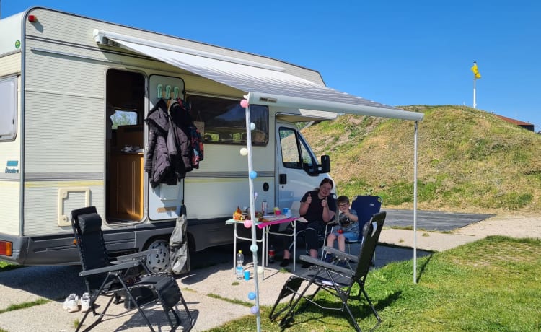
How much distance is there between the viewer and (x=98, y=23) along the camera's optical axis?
17.5 ft

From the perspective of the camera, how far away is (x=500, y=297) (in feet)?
16.8

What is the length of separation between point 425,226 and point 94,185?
337 inches

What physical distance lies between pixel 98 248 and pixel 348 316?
244 centimetres

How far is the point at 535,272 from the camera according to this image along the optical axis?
6266 millimetres

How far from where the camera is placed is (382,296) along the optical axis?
511 cm

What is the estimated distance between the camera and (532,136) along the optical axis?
20406mm

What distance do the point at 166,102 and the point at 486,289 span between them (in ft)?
14.3

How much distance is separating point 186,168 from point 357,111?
211 centimetres

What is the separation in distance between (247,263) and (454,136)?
1673cm

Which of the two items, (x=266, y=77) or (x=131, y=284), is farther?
(x=266, y=77)

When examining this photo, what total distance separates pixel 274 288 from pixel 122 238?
1.84 meters

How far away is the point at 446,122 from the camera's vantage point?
22.6 metres

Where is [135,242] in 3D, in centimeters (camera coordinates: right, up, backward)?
(-155, -88, -550)

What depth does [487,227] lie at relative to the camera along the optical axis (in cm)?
1118

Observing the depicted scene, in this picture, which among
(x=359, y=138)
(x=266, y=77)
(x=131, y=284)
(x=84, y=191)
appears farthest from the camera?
(x=359, y=138)

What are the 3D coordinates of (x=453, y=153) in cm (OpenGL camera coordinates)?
(753, 52, -1972)

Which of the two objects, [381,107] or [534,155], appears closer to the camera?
[381,107]

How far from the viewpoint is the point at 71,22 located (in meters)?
5.10

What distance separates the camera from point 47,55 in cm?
491

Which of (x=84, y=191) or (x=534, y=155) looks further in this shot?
(x=534, y=155)

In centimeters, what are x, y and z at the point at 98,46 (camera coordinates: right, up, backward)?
(-190, 132, -527)

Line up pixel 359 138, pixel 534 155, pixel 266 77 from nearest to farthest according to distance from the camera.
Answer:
1. pixel 266 77
2. pixel 534 155
3. pixel 359 138
